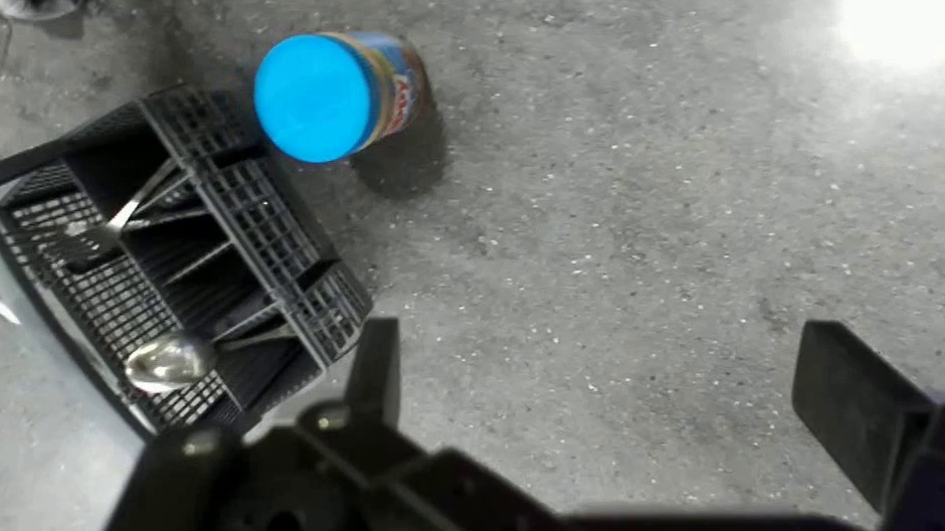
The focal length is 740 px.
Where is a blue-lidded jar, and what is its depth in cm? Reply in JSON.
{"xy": [315, 98], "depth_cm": 42.1}
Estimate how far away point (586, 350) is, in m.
0.577
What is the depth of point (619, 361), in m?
0.574
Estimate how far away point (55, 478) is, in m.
0.725
